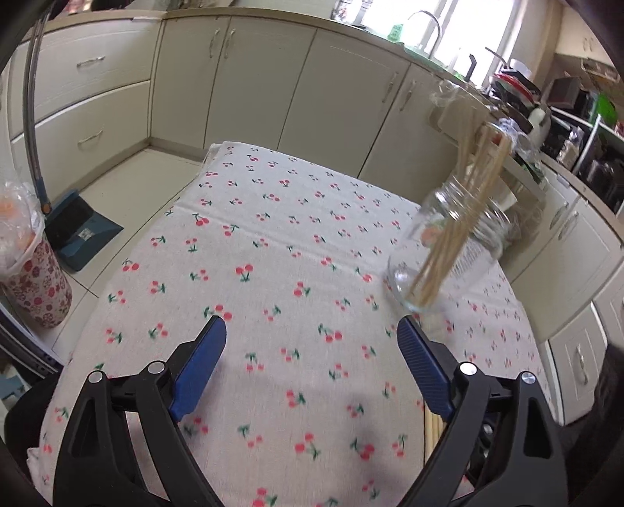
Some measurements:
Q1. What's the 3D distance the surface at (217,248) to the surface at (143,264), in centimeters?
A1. 6.3 cm

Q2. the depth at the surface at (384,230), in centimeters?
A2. 29.5 cm

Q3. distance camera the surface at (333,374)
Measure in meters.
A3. 0.146 m

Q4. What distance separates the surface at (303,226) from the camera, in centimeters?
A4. 24.7 cm

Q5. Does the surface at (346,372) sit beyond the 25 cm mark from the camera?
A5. No

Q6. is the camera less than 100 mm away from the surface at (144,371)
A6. Yes

